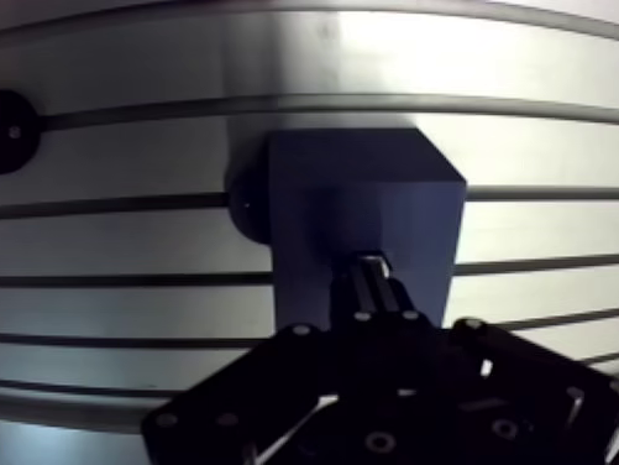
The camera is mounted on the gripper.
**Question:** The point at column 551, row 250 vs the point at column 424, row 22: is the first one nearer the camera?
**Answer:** no

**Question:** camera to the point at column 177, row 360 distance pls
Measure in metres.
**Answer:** 0.298 m

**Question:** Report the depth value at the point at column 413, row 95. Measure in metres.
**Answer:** 0.228 m

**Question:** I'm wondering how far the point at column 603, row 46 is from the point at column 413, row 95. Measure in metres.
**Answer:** 0.118 m

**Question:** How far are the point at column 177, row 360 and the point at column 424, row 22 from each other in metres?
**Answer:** 0.251 m

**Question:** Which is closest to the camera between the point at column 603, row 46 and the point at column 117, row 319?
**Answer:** the point at column 603, row 46

